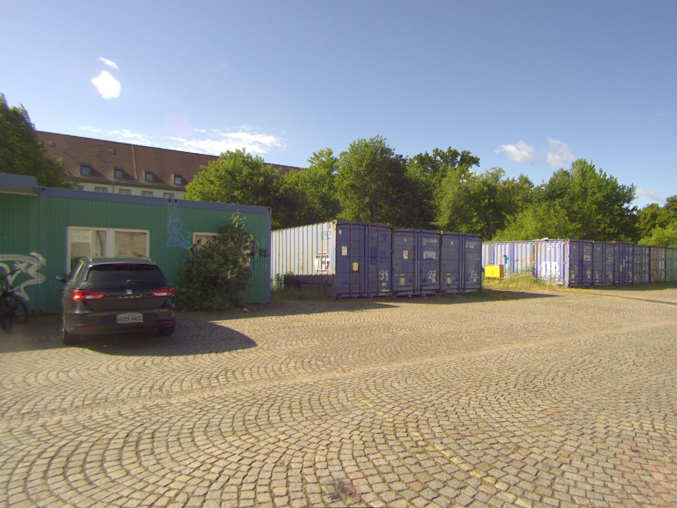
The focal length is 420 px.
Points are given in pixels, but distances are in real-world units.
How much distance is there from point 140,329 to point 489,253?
23.5 metres

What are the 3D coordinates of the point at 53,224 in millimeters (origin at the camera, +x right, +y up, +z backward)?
(-6937, 696, -10494)

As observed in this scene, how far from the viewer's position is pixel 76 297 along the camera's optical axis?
6707 millimetres

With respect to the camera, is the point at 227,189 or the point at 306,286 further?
the point at 227,189

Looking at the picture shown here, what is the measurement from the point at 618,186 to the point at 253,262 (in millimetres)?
65446

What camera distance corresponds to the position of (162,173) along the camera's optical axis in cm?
6723

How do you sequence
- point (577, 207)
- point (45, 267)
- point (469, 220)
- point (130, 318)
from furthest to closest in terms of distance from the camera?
point (577, 207)
point (469, 220)
point (45, 267)
point (130, 318)

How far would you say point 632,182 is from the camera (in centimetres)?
5942

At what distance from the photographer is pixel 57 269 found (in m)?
10.5

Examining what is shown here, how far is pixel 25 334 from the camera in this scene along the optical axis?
7.89 m

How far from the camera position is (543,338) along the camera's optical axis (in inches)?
321

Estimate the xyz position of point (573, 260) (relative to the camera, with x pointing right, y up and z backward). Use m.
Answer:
(13.08, -0.33, -22.56)

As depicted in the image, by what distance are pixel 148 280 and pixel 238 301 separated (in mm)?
4962

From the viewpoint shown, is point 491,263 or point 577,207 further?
point 577,207

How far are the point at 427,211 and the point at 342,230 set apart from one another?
28.4 meters

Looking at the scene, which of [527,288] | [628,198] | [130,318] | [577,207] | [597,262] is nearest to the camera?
[130,318]

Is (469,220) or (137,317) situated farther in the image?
(469,220)

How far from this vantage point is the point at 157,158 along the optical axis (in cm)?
6979

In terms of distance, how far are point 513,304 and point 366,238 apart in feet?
18.0

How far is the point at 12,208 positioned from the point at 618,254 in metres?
29.4

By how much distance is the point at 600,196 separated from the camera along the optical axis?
59.2 metres

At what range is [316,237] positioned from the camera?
1556 cm

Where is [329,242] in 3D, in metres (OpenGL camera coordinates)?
(-0.30, 0.38, -14.69)
